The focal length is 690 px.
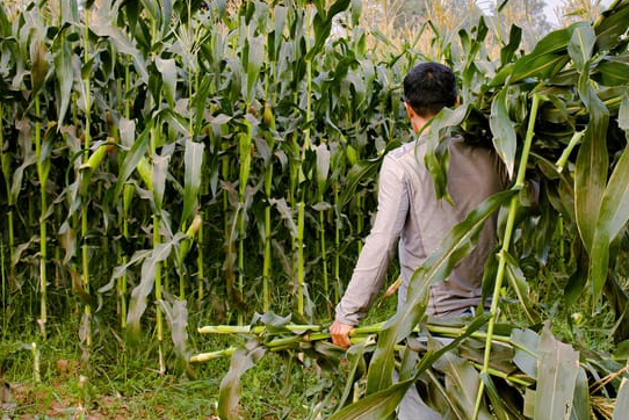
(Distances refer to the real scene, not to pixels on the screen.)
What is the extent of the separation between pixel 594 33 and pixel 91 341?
10.0 feet

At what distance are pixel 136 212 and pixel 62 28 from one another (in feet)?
4.46

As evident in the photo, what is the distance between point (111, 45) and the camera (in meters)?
3.69

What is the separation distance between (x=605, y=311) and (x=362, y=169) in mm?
2802

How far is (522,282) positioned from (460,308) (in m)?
0.69

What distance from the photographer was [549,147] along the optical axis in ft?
7.33

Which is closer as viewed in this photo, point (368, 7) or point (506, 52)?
point (506, 52)

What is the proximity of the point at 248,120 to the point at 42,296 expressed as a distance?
5.10 ft

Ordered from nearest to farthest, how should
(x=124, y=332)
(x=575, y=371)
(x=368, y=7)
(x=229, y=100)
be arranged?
(x=575, y=371)
(x=124, y=332)
(x=229, y=100)
(x=368, y=7)

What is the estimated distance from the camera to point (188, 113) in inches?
141

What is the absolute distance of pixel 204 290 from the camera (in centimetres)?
442

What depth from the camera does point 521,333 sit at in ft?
6.18

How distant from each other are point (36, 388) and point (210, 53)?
2.10 meters

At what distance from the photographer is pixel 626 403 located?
1607 millimetres

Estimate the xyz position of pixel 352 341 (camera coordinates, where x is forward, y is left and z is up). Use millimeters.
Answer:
(2327, -125, -434)

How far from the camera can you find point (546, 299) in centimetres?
524

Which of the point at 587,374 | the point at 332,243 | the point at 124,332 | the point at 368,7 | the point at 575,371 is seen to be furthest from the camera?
the point at 368,7

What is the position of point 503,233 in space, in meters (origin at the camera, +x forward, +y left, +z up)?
(2.18, -0.59, -0.07)

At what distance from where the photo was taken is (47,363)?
3.93 meters

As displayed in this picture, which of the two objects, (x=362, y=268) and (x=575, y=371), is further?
(x=362, y=268)

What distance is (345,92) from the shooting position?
4.40m

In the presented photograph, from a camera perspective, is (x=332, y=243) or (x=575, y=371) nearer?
(x=575, y=371)

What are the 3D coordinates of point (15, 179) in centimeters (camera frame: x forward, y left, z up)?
(380, 165, 17)
